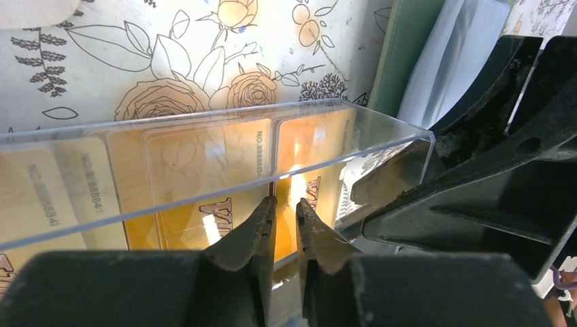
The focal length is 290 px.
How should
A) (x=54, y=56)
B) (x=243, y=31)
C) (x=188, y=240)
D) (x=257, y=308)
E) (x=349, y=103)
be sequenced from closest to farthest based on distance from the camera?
(x=257, y=308)
(x=54, y=56)
(x=243, y=31)
(x=188, y=240)
(x=349, y=103)

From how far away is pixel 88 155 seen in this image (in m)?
0.099

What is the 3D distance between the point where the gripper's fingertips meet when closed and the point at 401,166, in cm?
6.9

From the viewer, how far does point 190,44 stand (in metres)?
0.115

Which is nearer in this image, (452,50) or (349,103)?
(349,103)

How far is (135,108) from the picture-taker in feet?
0.374

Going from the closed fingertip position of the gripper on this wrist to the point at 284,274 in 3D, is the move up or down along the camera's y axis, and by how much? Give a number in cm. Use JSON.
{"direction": "down", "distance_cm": 6.2}

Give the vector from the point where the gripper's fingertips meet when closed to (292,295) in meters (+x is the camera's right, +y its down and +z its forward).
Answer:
(0.004, 0.087, 0.091)

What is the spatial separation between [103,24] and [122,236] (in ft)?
0.274

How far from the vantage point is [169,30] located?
0.109 meters

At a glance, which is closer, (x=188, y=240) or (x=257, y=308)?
(x=257, y=308)

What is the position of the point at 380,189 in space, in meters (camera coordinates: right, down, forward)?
(0.054, 0.014, 0.176)

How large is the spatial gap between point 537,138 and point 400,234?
0.070 meters

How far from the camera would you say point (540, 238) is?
0.414 feet

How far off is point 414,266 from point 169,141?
106 mm

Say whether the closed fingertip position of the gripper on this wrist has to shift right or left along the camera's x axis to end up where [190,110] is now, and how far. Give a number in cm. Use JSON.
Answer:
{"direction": "left", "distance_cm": 4.1}

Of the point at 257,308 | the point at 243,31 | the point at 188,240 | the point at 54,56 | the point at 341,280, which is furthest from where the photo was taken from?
the point at 188,240

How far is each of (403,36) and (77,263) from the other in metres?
0.168

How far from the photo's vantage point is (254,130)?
0.134 m

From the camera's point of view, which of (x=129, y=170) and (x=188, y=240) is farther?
(x=188, y=240)

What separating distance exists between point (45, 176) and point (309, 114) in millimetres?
111

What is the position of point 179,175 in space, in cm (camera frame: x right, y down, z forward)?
(-4.2, 0.3, 11.2)

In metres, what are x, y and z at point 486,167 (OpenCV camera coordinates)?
(0.084, 0.000, 0.124)

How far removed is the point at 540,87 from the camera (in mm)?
141

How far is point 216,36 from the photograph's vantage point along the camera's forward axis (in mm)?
119

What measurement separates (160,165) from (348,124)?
0.093m

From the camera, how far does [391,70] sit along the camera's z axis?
6.37 inches
